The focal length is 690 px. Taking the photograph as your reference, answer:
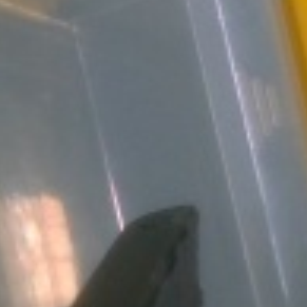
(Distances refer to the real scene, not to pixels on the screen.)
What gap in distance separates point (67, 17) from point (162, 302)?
3.28 inches

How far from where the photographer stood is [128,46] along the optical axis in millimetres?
144

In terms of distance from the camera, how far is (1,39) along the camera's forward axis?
157 millimetres

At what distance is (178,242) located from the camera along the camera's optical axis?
0.102m

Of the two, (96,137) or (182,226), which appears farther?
(96,137)

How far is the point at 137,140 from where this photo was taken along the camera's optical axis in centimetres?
14.3

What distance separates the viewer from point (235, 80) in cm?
12.0

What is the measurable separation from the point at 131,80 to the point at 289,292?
0.055 m

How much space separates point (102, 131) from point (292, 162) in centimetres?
4.5

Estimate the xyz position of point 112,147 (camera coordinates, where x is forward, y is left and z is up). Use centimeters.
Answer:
(14.6, 0.8, 0.1)

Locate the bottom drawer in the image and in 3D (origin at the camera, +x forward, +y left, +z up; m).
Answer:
(137,194), at (0.142, 0.003, -0.008)

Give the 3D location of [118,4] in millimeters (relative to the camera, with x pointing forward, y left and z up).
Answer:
(145, 6, 30)

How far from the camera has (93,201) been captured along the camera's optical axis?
147 mm

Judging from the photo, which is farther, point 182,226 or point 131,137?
point 131,137

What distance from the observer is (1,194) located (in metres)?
0.156

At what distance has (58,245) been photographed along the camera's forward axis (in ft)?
0.492

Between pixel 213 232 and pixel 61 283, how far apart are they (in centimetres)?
3.6
